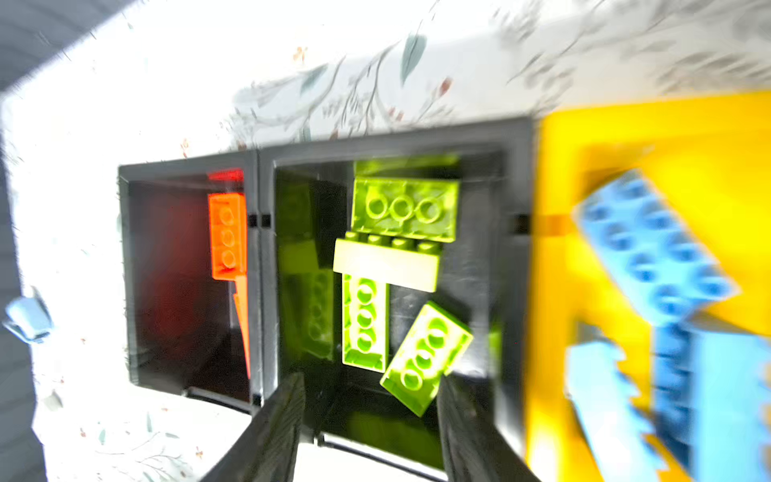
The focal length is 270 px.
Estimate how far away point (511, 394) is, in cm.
9.8
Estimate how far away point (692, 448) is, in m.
0.119
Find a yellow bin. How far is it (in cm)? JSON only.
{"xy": [673, 131], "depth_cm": 7.8}
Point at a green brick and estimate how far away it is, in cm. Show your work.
Position in the image: (437, 340)
Endpoints: (398, 399), (452, 315)
Size in the image = sqrt((452 - 398)**2 + (399 - 315)**2) = 100 px
Physical size ~ 6.7 cm
Distance = focal length * physical size / size in the image = 270 * 6.7 / 100 = 18.1 cm
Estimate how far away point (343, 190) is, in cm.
19.2
